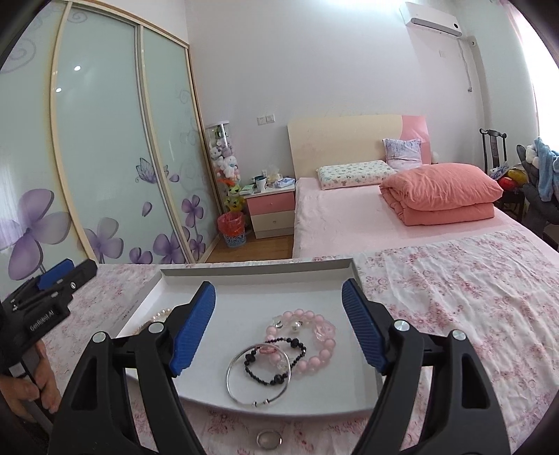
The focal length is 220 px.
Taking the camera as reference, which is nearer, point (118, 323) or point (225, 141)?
point (118, 323)

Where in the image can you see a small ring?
(268,439)

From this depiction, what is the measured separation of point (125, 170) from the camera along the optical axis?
1.052 meters

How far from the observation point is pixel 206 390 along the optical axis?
0.166 m

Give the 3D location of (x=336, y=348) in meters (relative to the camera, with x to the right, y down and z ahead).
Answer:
(0.060, 0.127, 0.195)

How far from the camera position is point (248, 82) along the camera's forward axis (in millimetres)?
1800

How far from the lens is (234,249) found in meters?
1.997

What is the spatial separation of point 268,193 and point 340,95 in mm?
1217

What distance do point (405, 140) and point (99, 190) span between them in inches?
97.07

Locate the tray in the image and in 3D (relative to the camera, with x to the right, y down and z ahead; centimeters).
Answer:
(259, 271), at (-2.9, 6.5, 31.3)

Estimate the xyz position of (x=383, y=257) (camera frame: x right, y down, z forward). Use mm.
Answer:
(171, 50, 322)

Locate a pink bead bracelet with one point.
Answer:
[309,336]

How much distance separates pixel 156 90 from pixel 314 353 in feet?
6.255

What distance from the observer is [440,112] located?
1639mm

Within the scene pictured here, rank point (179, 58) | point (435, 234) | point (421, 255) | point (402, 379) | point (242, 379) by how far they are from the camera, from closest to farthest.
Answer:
1. point (402, 379)
2. point (242, 379)
3. point (421, 255)
4. point (435, 234)
5. point (179, 58)

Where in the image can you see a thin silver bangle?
(259, 378)

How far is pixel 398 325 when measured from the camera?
0.069 m

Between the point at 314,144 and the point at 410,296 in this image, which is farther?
the point at 314,144

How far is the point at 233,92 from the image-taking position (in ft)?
6.078

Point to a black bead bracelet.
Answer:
(276, 361)

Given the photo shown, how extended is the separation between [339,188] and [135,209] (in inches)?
58.05

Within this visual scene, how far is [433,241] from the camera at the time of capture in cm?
80.3
